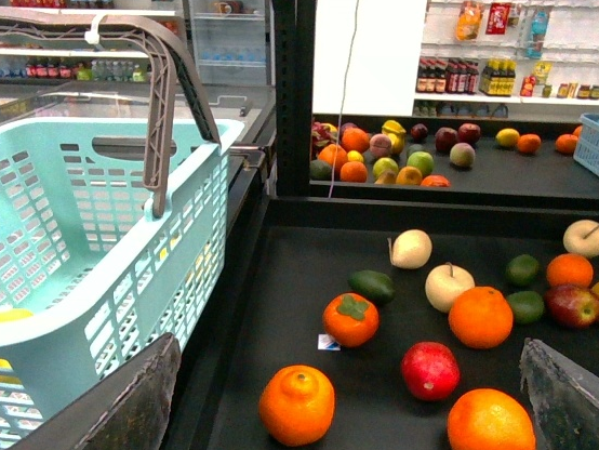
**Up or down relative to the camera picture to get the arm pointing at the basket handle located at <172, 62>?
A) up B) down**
A)

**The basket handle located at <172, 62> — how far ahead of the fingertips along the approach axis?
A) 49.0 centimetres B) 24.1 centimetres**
B)

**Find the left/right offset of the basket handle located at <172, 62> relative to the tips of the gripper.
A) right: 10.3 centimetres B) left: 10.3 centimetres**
B)

